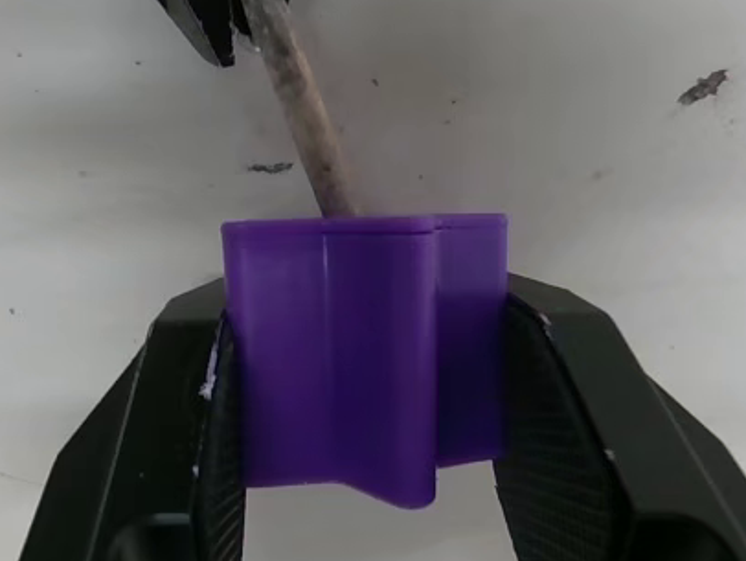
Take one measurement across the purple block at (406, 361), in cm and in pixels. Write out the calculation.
True span ≈ 2.9 cm
Opposite edges: (240, 368), (503, 358)
Span in pixels = √((503 - 240)² + (368 - 358)²) = 263 px
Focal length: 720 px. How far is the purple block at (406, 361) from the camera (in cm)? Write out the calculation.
Distance = focal length · true span / span in pixels = 720 · 2.9 / 263 = 7.9 cm
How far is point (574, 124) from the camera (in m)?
0.098
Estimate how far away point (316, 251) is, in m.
0.076
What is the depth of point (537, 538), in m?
0.076
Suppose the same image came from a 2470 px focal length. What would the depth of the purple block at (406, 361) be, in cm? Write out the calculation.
Distance = focal length · true span / span in pixels = 2470 · 2.9 / 263 = 27.2 cm
